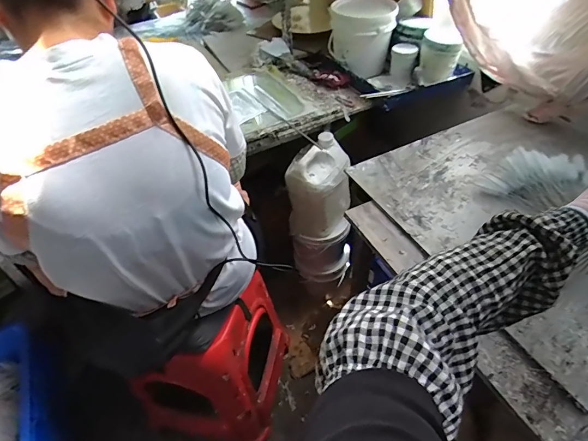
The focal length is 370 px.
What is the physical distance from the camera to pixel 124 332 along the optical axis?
675 mm

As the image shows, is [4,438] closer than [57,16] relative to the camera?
No

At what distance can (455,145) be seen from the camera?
887mm

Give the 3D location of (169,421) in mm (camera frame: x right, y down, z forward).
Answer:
(-340, 549, 1008)

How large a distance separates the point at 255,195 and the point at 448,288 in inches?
43.44

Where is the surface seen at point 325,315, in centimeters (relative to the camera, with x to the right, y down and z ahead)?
(11.5, 34.2, 132.6)

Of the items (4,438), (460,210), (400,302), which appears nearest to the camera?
(400,302)

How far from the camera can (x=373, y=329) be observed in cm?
28.1

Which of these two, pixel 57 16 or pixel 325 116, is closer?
pixel 57 16

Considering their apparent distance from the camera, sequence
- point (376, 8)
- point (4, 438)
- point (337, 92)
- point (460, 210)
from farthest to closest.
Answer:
1. point (337, 92)
2. point (376, 8)
3. point (4, 438)
4. point (460, 210)

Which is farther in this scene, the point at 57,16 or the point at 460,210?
the point at 460,210

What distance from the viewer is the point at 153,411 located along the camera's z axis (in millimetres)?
1003

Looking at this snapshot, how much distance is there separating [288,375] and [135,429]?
1.578 feet

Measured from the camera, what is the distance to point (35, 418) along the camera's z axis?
0.779 m

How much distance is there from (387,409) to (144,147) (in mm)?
444

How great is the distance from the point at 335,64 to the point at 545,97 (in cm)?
61.8

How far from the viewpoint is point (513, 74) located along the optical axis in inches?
35.36

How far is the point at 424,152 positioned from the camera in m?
0.879

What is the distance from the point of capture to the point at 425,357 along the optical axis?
0.263 m

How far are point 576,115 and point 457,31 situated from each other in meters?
0.343

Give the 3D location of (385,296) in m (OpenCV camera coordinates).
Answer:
(0.080, 0.066, 0.320)

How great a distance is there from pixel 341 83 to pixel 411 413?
1.021 meters

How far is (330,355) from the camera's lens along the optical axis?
295 millimetres
